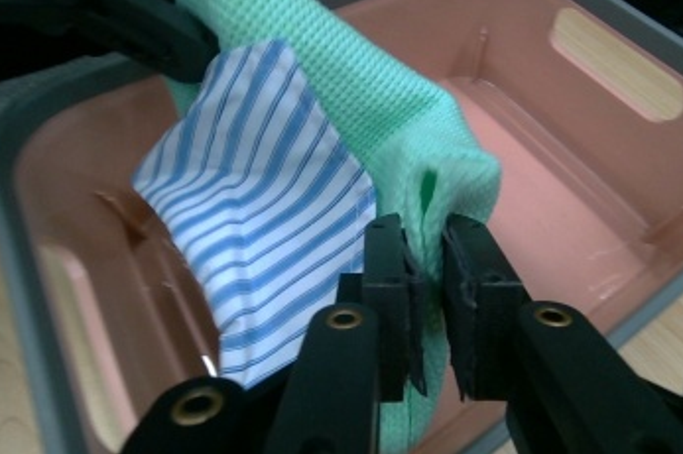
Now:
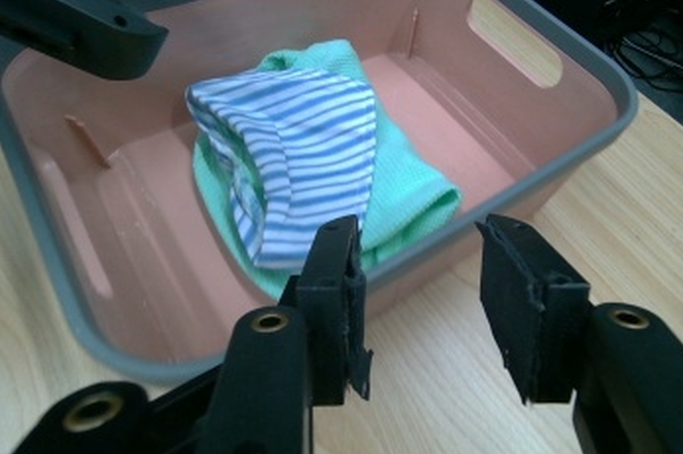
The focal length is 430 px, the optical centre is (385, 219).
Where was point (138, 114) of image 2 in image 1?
hidden
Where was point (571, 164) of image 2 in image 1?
out of view
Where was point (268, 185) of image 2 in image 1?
hidden
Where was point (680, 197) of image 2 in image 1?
out of view
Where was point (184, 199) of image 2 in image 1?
hidden
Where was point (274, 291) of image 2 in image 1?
hidden
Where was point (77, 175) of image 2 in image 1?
[109, 254]
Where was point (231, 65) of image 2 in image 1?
hidden
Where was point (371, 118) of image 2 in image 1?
hidden
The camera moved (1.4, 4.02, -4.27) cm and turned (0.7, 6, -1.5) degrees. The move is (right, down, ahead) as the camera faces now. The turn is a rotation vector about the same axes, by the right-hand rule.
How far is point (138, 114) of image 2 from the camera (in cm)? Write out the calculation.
Same point in image 1: hidden, so can't triangulate
Depth by eye ≈ 25.8 cm
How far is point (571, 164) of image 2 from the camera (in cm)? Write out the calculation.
Same point in image 1: out of view, so can't triangulate
Depth by eye ≈ 19.3 cm
